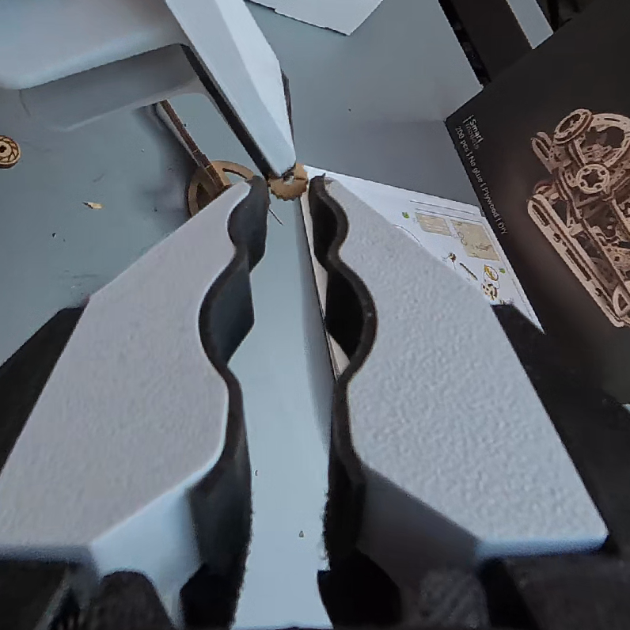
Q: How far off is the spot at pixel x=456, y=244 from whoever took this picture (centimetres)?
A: 36.0 centimetres
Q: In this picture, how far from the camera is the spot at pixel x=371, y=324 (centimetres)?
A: 9.3 centimetres
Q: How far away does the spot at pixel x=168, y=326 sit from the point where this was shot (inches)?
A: 3.6 inches
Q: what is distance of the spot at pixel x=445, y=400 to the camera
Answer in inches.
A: 3.2 inches
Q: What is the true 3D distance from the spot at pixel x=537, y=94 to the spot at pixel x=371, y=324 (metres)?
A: 0.319 metres
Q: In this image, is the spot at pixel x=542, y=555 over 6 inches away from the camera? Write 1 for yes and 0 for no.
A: 0
